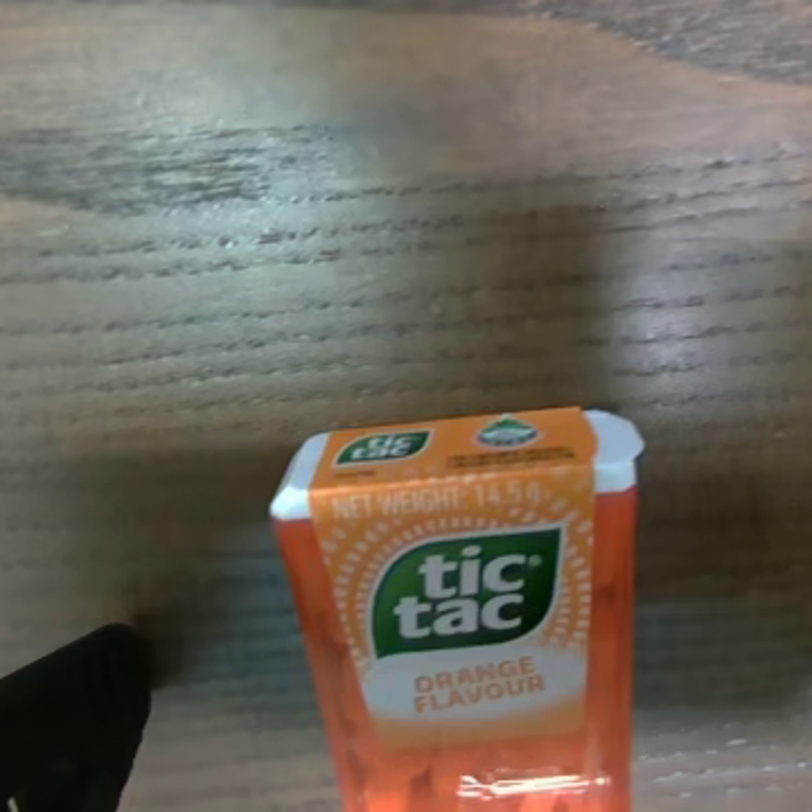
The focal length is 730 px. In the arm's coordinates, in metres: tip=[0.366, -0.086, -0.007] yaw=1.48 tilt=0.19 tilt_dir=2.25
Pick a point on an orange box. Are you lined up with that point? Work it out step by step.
Orange box: at (463, 610)
Where the gripper would land: (484, 678)
Error right in the image ≈ -0.004 m
Error up in the image ≈ 0.019 m
Image right, in the arm's axes = (cos(yaw), sin(yaw)) = (cos(1.48), sin(1.48)) = (0.091, 0.996)
Image up, in the arm's axes = (-sin(yaw), cos(yaw)) = (-0.996, 0.091)
Move = error right · image right + error up · image up = -0.004 · (0.091, 0.996) + 0.019 · (-0.996, 0.091) = (-0.019, -0.002) m
Goal = tip + move = (0.366, -0.086) + (-0.019, -0.002) = (0.347, -0.088) m
Distance to move = √((-0.019)² + (-0.002)²) = 0.019 m
Lined up (within 0.02 m)? 0.019 < 0.02, so yes
